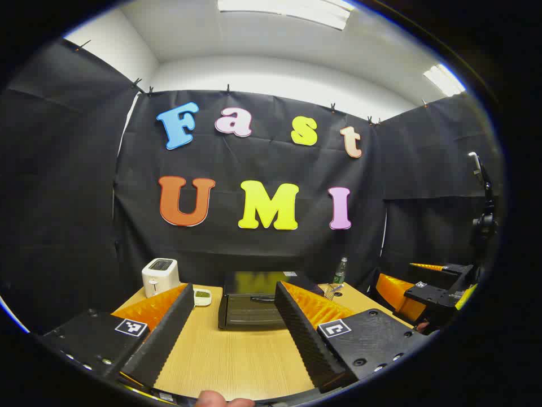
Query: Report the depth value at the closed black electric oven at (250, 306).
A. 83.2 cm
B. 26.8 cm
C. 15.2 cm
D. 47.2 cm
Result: D
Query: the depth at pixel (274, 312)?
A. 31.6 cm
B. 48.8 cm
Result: B
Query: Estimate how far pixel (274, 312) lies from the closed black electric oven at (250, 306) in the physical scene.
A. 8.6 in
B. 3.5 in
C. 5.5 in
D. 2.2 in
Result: B
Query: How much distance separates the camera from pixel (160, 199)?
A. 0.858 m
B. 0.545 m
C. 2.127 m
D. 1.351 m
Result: A
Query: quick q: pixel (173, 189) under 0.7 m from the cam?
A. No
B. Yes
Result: A
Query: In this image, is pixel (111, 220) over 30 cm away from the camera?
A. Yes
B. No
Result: A
